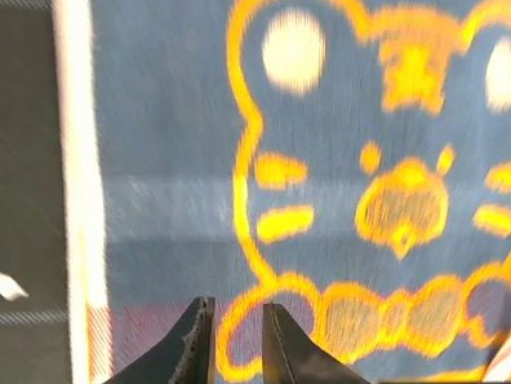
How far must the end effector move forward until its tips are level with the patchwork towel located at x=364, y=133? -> about 84 mm
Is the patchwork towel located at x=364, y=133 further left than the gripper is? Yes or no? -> no
